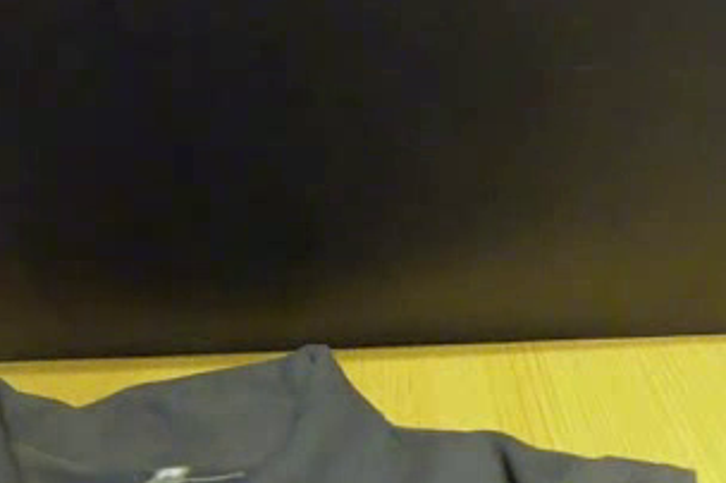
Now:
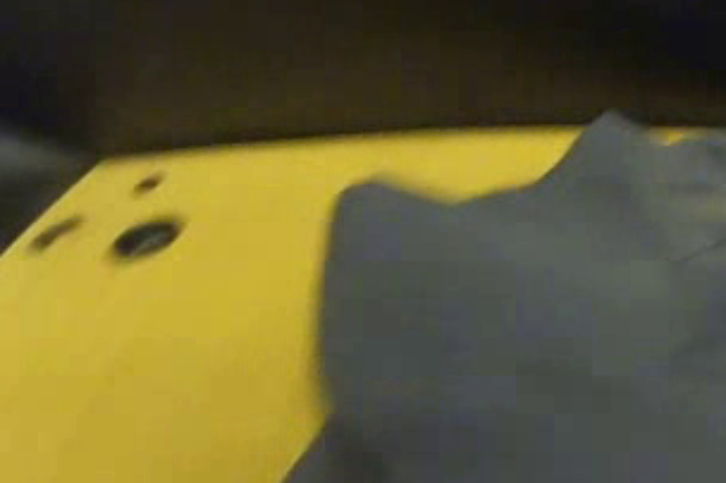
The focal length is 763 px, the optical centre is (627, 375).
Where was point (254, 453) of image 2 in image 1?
out of view
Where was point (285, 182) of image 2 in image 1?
out of view
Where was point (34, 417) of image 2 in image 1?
out of view
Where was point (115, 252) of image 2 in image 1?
out of view
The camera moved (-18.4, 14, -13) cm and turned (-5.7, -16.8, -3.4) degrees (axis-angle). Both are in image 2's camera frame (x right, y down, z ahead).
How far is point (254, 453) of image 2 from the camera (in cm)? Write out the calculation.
Match in image 1: out of view, so can't triangulate
Depth by eye ≈ 28.8 cm
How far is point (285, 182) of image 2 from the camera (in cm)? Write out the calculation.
Match in image 1: out of view, so can't triangulate
Depth by eye ≈ 47.7 cm
